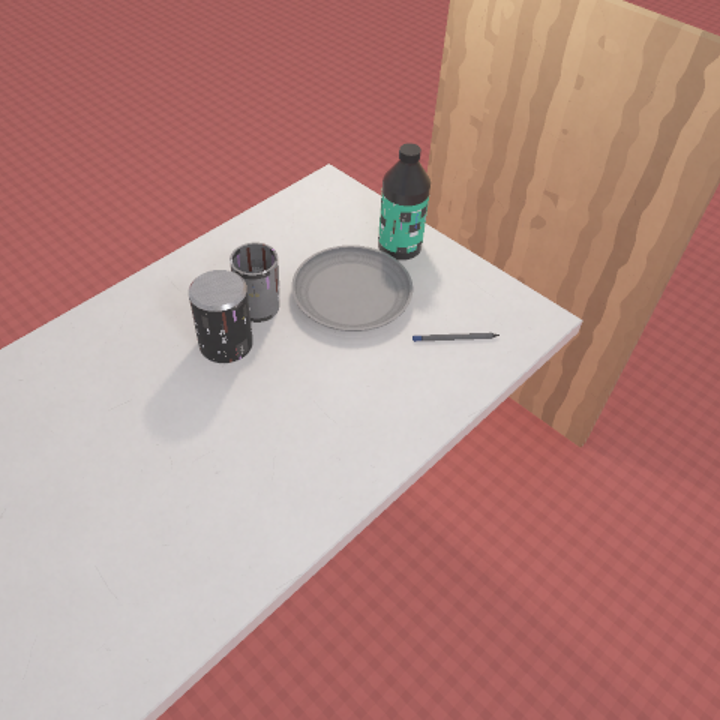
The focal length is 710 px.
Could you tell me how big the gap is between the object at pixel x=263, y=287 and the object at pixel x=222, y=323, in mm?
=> Approximately 13 millimeters.
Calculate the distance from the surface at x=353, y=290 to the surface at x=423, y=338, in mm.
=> Approximately 136 millimeters.
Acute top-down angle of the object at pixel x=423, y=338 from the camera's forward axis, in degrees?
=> Approximately 82 deg.
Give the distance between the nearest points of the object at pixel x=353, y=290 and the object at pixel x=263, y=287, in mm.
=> Approximately 19 millimeters.
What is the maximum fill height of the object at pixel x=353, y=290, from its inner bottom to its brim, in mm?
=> Approximately 15 millimeters.
